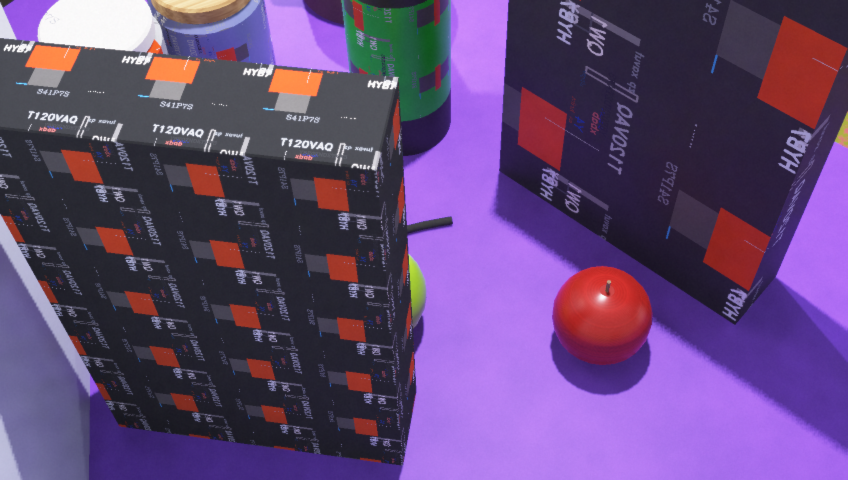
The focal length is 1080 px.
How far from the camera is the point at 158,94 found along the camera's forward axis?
0.47m

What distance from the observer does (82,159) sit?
1.550 ft

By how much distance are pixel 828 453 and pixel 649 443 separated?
11.2 centimetres

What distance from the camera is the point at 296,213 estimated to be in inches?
18.90

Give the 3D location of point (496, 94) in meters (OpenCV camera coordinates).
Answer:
(0.058, -0.117, 0.870)

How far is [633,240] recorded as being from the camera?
75.8 cm

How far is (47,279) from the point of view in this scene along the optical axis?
1.847 ft

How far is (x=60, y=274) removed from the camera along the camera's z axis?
55.7 cm

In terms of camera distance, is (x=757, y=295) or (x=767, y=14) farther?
(x=757, y=295)

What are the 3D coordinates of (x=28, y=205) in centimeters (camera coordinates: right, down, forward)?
(-18.6, -1.6, 50.9)

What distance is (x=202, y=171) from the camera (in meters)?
0.47

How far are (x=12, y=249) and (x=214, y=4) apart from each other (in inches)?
10.58

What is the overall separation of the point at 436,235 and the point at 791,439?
27.8 cm

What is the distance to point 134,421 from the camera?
694 millimetres

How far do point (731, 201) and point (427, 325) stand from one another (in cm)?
21.9

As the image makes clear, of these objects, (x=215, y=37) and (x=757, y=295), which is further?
(x=215, y=37)

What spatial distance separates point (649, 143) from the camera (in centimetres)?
67.9

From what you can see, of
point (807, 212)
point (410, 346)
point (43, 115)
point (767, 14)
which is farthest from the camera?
point (807, 212)

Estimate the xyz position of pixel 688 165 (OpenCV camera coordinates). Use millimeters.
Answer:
(163, -46, 666)

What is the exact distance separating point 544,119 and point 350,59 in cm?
14.9

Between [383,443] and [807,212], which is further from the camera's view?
[807,212]

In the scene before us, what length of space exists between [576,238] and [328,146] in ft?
1.20

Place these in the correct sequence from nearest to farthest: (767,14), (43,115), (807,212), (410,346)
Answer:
(43,115)
(767,14)
(410,346)
(807,212)
